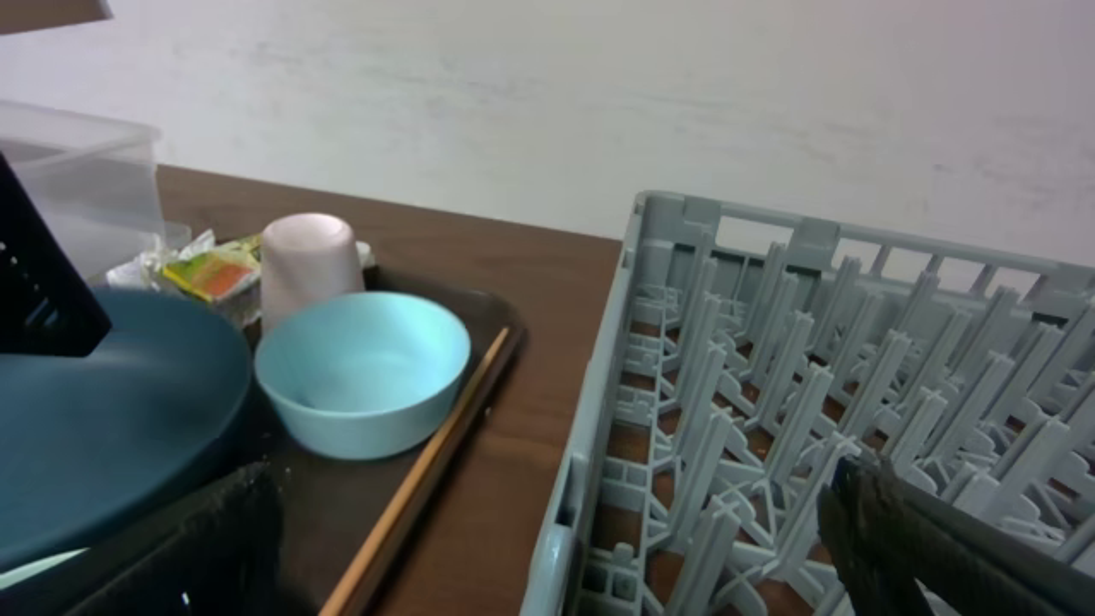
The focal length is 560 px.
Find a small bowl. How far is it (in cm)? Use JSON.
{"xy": [363, 358], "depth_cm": 37.2}
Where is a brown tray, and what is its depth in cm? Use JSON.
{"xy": [355, 502], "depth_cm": 28.0}
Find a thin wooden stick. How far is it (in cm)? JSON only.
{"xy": [351, 589], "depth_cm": 23.8}
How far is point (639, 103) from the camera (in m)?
0.55
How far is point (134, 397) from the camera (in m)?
0.32
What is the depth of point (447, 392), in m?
0.30
